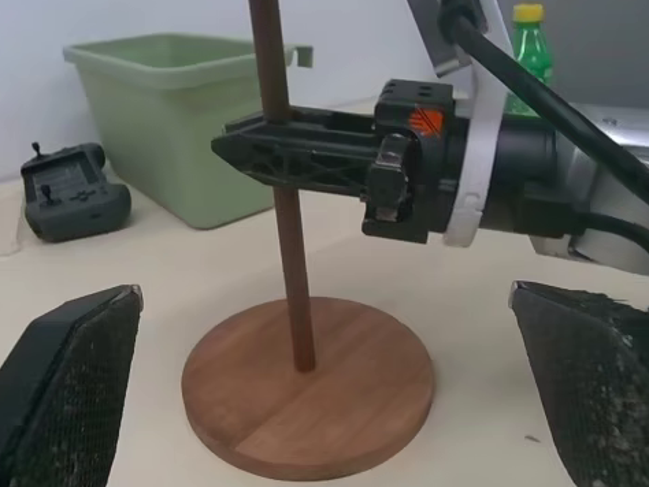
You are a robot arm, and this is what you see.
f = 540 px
Does this frame include the wooden pole? Answer yes or no.
yes
More than 7 inches between the camera and the spot at pixel (249, 334)? Answer yes or no.
yes
